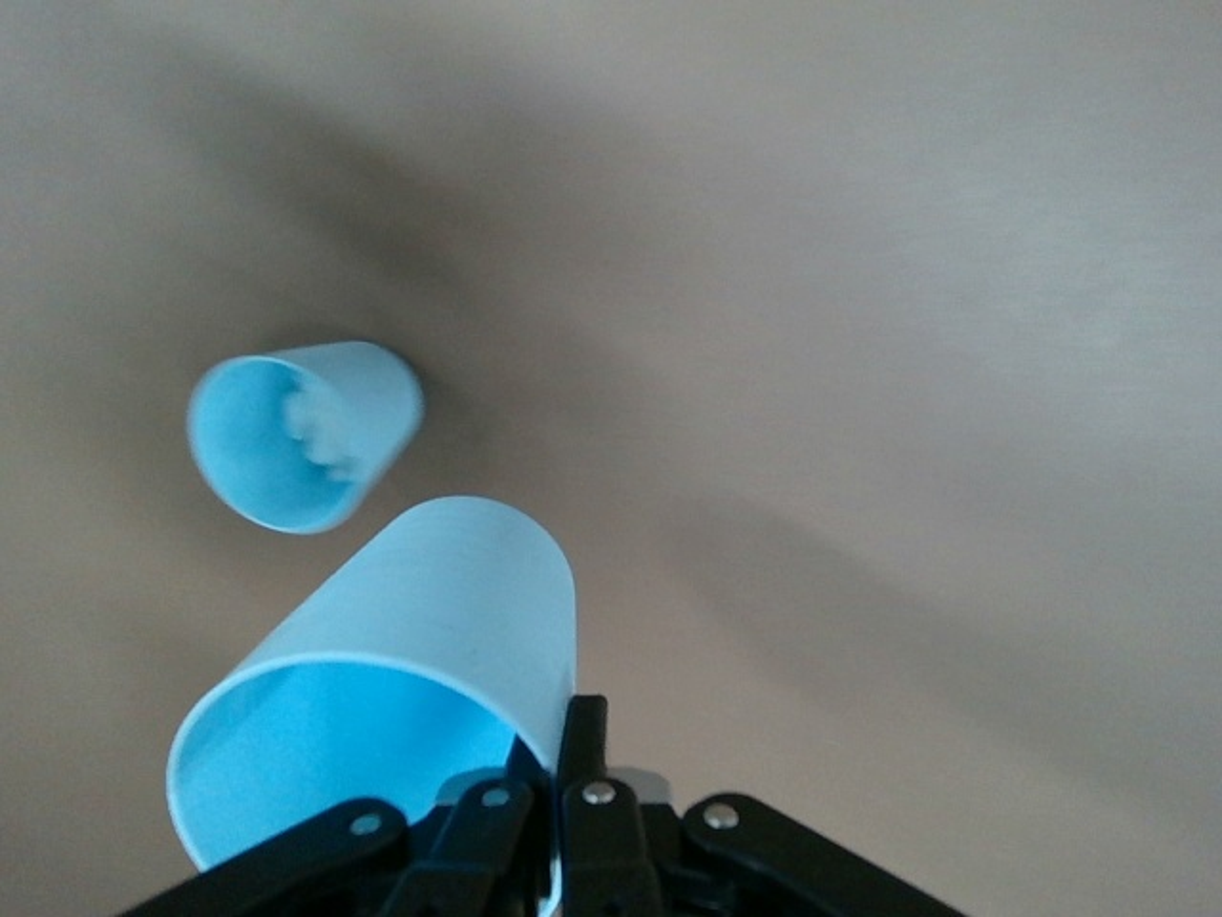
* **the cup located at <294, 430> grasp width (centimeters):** 10
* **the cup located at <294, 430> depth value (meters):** 0.34
